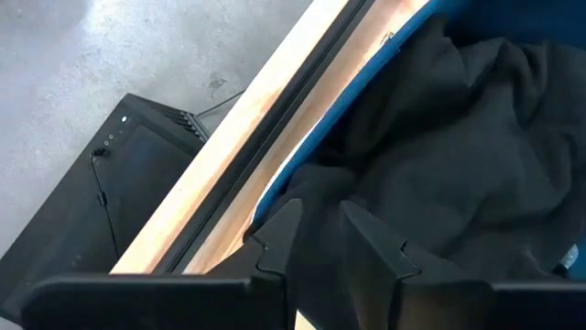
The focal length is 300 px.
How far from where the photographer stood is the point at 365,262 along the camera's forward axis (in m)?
0.077

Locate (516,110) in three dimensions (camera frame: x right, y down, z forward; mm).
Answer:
(132, -34, 175)

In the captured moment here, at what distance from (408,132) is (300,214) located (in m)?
0.104

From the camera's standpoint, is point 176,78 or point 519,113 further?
point 176,78

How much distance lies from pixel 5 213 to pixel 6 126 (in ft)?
0.938

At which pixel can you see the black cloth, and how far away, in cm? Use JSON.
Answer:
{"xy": [439, 157], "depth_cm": 16.4}

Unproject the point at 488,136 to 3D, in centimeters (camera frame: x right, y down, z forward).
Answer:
(10.9, -1.8, 16.5)

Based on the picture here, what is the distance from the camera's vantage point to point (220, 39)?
109.4cm

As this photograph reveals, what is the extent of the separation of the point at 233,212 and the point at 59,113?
1.079 metres

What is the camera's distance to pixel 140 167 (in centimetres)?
55.4

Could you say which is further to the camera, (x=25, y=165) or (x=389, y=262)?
(x=25, y=165)

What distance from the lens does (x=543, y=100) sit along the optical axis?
0.175 meters

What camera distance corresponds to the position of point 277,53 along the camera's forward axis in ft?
0.883

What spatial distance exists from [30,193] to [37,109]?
283 mm

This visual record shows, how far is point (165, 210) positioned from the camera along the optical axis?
236mm

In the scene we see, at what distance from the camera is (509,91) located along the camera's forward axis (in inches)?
6.77

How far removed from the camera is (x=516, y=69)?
17.2cm

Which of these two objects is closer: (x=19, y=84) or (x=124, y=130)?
(x=124, y=130)
